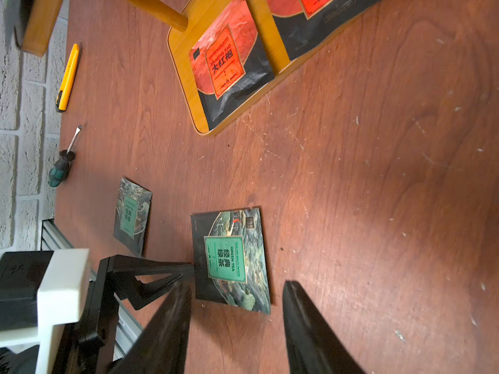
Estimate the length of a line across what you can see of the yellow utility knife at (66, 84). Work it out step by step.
Physical span ≈ 15.0 cm
Edge pixels: (59, 112), (77, 44)
Span in pixels = √((77 - 59)² + (112 - 44)²) = 70 px
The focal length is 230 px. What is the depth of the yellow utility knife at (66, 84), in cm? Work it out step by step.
Depth = focal length · physical span / span in pixels = 230 · 15.0 / 70 = 49.3 cm
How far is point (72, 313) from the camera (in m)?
0.144
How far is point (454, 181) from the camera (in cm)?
12.6
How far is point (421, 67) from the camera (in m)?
0.134
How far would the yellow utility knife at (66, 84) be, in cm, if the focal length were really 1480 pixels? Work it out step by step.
Depth = focal length · physical span / span in pixels = 1480 · 15.0 / 70 = 317.1 cm
